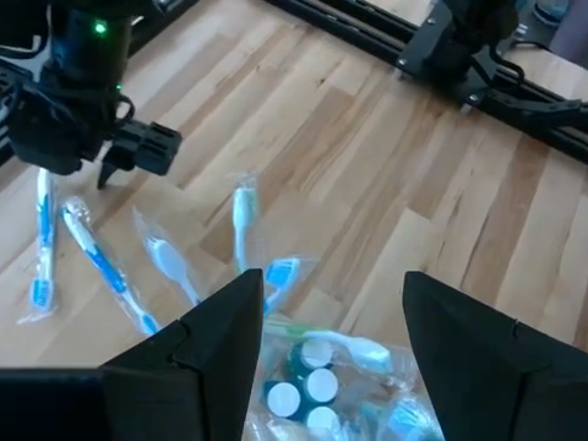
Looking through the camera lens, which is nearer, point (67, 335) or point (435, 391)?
point (435, 391)

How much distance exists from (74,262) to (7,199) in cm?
10.7

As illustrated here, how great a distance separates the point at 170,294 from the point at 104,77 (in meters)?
0.207

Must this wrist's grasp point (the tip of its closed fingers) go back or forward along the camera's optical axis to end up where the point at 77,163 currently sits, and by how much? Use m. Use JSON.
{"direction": "forward", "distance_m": 0.214}

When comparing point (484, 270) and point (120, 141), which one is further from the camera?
point (484, 270)

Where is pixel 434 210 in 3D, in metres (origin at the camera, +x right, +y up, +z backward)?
(0.169, 0.012, -0.477)

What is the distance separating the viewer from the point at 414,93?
1.834 ft

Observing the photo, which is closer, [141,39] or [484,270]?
[484,270]

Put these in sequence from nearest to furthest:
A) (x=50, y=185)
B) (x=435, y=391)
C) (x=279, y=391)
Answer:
(x=435, y=391), (x=279, y=391), (x=50, y=185)

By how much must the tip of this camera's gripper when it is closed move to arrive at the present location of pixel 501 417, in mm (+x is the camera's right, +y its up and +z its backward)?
(22, -11, 48)

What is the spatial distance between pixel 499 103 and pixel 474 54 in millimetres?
74

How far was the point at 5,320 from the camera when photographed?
0.366 meters

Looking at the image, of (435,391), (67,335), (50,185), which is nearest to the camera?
(435,391)

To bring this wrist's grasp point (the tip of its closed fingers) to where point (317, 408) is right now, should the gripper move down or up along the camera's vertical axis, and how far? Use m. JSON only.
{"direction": "down", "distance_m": 0.115}

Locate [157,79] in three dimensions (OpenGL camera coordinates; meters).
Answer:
(-0.179, 0.185, -0.519)

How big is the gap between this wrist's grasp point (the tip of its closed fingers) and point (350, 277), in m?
0.325

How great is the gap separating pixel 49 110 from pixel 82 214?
5.49 inches

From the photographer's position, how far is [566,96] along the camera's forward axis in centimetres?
58.3

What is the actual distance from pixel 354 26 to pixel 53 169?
1.492 feet

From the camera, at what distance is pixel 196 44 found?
1.815 ft

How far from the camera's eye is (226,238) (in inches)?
16.98

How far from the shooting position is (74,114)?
0.313 meters

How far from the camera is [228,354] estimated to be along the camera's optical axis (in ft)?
0.236

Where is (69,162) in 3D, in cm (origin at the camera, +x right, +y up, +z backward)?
(-18.3, 4.7, -32.1)

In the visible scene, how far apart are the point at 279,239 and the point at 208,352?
375 mm

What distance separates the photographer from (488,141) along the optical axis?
1.759 feet

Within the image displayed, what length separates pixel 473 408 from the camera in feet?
0.228
